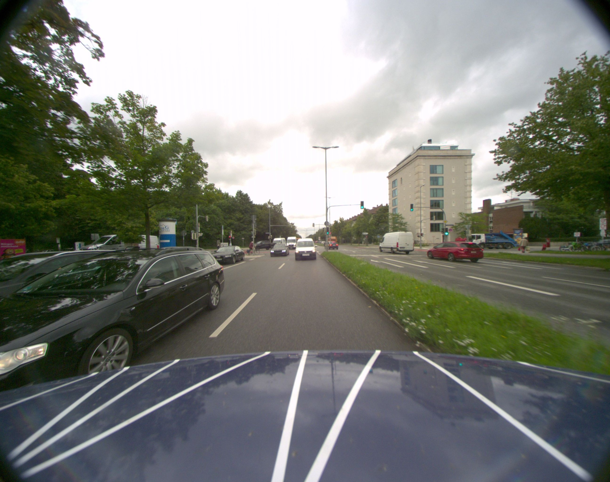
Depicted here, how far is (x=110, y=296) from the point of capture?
3.70 m

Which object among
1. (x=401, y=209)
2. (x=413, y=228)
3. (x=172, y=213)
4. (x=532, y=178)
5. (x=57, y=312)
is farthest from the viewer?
(x=401, y=209)

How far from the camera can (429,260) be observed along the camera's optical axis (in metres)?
17.0

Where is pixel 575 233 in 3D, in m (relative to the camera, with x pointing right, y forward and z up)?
(54.20, 43.12, 1.95)

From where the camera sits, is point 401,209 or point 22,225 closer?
point 22,225

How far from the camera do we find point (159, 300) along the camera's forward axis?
3260mm

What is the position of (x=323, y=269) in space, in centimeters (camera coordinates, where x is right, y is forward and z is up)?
(100, 1217, -150)

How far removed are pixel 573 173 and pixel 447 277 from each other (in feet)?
30.4

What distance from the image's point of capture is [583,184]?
1267cm

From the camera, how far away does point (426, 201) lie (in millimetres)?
51705

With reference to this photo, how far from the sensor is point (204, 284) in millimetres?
4609

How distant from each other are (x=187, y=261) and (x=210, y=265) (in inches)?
34.7

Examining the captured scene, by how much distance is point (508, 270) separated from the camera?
1174cm

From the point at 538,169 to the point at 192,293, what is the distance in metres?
19.7

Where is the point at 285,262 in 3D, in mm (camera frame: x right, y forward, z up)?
(-1637, 17168, -1530)

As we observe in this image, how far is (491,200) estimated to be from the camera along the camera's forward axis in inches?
2466

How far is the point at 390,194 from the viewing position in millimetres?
68581

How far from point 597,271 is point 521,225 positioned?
53.8 metres

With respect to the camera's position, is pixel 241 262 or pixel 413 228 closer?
pixel 241 262

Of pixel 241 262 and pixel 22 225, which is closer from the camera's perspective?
pixel 22 225

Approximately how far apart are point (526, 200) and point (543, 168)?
5749cm

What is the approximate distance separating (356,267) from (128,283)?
25.9 feet

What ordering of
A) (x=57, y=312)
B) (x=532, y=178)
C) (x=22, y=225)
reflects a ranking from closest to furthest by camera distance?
1. (x=57, y=312)
2. (x=22, y=225)
3. (x=532, y=178)
